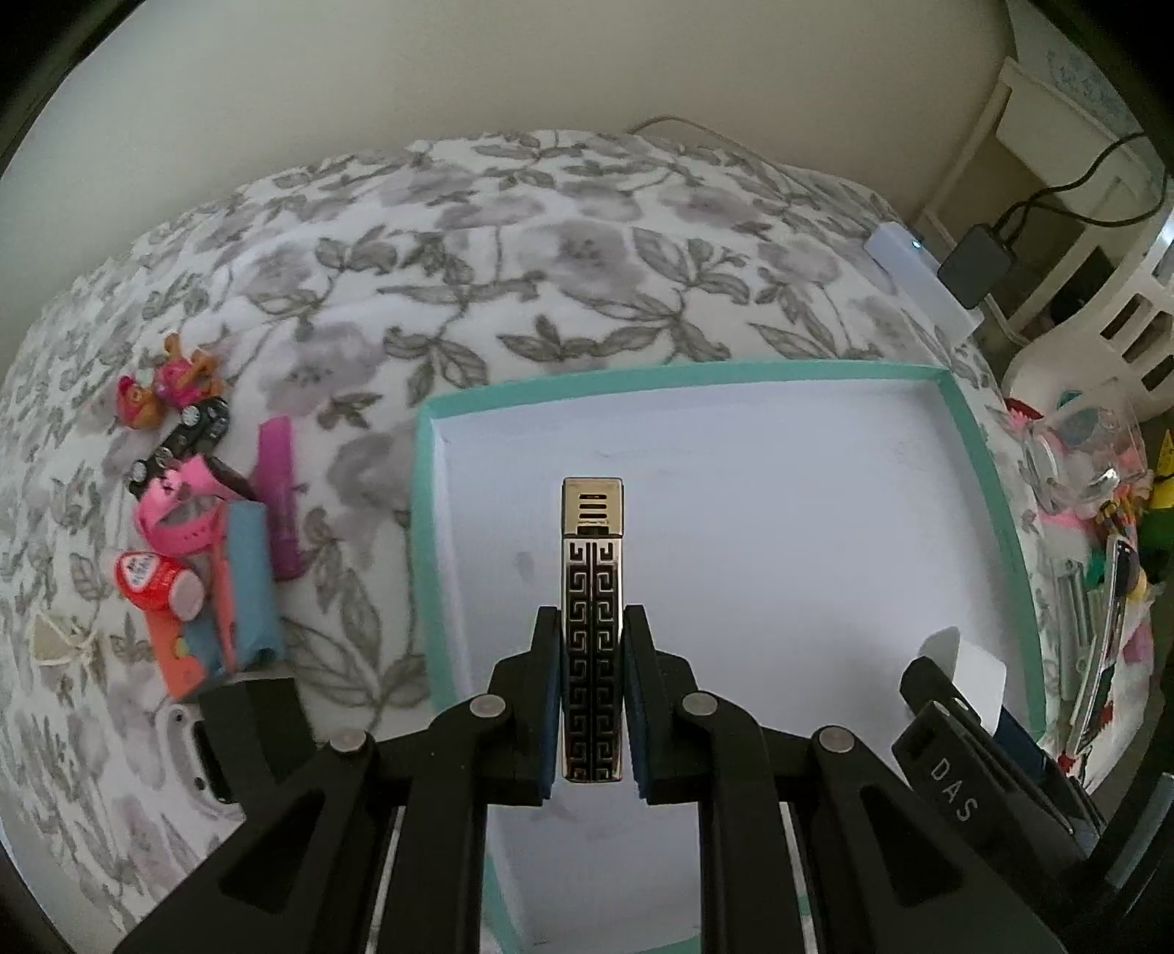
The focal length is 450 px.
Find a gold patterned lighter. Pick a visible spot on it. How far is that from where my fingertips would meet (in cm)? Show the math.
Where the fingertips would meet: at (584, 621), depth ≈ 13.1 cm
Gold patterned lighter: at (593, 501), depth ≈ 11.3 cm
Forward = object depth − fingertip depth = 11.3 − 13.1 = -1.8 cm
Right of the fingertips ≈ 0.2 cm
Down from the fingertips ≈ -3.5 cm
Distance = √(forward² + right² + down²) = √((-1.8)² + 0.2² + (-3.5)²) = 3.9 cm
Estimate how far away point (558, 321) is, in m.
0.215
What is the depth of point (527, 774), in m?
0.066
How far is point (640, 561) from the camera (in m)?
0.174
